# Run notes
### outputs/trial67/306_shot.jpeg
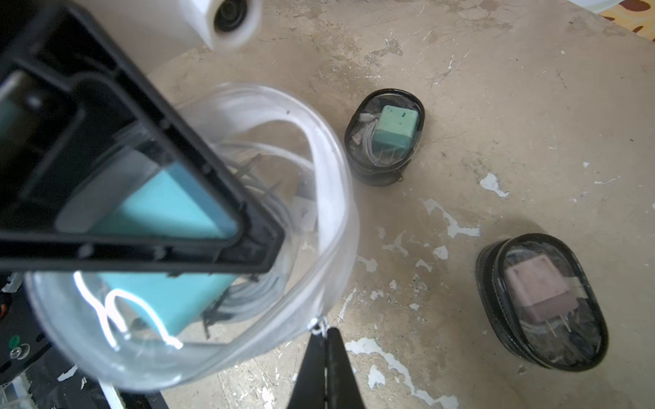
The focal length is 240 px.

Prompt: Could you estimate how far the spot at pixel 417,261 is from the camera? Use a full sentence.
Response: The camera is separated from the spot at pixel 417,261 by 0.251 meters.

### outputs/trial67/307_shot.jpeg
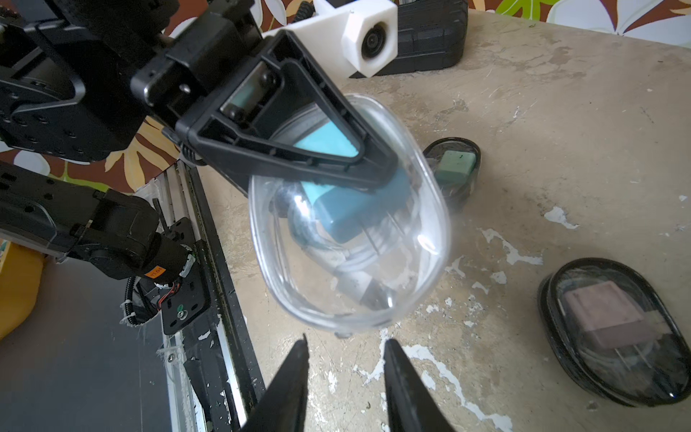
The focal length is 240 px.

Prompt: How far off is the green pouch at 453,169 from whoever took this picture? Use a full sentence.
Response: The depth at the green pouch at 453,169 is 0.314 meters.

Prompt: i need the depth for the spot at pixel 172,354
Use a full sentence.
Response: By my estimate, the spot at pixel 172,354 is 0.330 meters from the camera.

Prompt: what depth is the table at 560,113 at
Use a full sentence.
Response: The table at 560,113 lies at roughly 0.345 meters from the camera.

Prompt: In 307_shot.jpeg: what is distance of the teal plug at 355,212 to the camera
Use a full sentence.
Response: The teal plug at 355,212 is at a depth of 0.098 meters.

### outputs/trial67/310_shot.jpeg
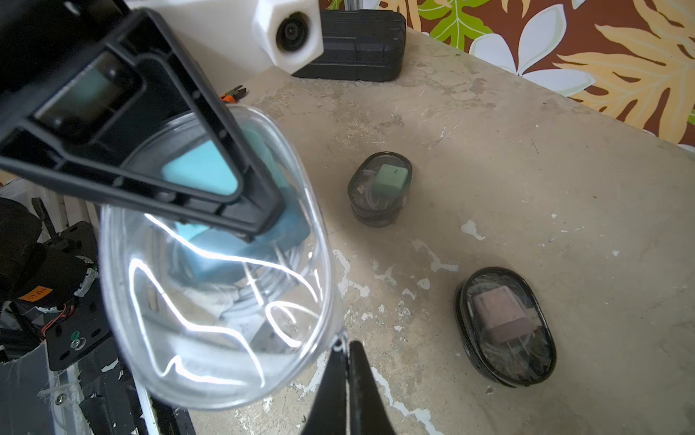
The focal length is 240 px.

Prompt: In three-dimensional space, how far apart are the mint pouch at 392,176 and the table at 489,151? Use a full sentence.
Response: In the real scene, the mint pouch at 392,176 and the table at 489,151 are separated by 0.177 meters, point to point.

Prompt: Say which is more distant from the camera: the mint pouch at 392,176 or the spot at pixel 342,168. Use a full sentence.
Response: As for the mint pouch at 392,176 and the spot at pixel 342,168, the farther away is the spot at pixel 342,168.

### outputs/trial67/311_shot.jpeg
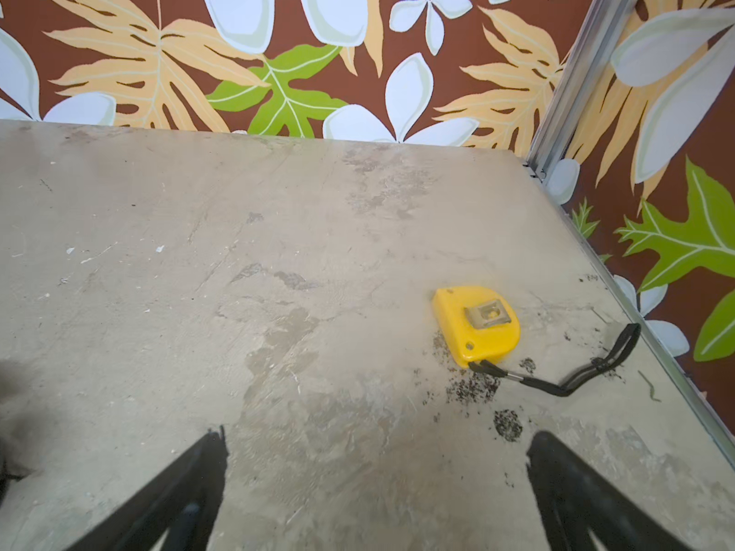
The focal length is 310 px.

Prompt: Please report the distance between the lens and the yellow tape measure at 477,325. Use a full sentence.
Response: From where the picture was taken, the yellow tape measure at 477,325 is about 0.218 meters away.

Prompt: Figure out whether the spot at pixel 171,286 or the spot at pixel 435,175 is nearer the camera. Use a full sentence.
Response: Of the spot at pixel 435,175 and the spot at pixel 171,286, the one in front from the camera's view is the spot at pixel 171,286.

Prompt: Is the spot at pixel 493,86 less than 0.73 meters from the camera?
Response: yes

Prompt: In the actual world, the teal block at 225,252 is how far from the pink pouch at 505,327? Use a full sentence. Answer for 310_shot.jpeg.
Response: The straight-line distance between the teal block at 225,252 and the pink pouch at 505,327 is 0.270 meters.

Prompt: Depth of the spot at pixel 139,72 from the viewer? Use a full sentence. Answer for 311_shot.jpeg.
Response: Along the camera's viewing axis, the spot at pixel 139,72 is 0.403 meters out.

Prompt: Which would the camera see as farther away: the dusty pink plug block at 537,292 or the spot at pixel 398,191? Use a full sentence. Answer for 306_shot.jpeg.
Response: Of the dusty pink plug block at 537,292 and the spot at pixel 398,191, the one sitting further away is the spot at pixel 398,191.

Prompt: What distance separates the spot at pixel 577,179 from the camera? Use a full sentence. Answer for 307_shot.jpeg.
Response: Seen from the camera, the spot at pixel 577,179 lies at a depth of 0.292 meters.

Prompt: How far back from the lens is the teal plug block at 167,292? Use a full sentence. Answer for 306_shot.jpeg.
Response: The teal plug block at 167,292 appears at a camera distance of 0.073 meters.

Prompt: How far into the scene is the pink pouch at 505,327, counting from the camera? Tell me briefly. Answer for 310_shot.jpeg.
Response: The pink pouch at 505,327 sits 0.241 meters from the camera.

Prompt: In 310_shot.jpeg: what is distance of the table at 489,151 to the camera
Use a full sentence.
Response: The z-distance from the camera to the table at 489,151 is 0.387 meters.

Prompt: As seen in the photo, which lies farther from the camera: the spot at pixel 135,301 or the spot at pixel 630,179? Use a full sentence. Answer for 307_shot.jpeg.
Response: Between the spot at pixel 135,301 and the spot at pixel 630,179, the greater distance from the camera belongs to the spot at pixel 135,301.

